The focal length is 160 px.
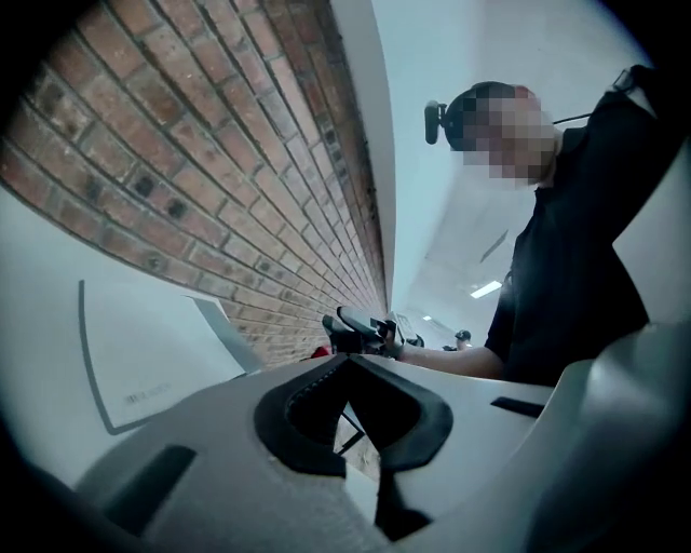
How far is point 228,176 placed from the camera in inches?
10.58

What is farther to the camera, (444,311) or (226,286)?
(444,311)

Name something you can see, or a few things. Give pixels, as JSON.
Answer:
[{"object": "notebook", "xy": [141, 345]}]

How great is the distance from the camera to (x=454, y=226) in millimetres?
2569

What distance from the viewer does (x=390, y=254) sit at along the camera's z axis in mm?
1157

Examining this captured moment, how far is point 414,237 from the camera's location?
131.8cm

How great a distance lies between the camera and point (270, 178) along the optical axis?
1.139 ft

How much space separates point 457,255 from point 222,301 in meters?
3.851

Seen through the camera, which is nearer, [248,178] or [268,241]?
[248,178]

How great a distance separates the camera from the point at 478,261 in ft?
9.030

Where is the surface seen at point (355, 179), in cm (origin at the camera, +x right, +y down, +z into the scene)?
(4.1, -37.4, 59.4)

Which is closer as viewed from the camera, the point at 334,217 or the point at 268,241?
the point at 268,241

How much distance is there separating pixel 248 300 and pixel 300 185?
1.313ft

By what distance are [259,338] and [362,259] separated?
2.485ft

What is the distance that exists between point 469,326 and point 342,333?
5506 mm

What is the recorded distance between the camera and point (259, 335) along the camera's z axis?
623 millimetres

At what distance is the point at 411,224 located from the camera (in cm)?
104.7

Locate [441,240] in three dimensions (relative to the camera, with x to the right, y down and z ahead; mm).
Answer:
(1996, -702, 3085)
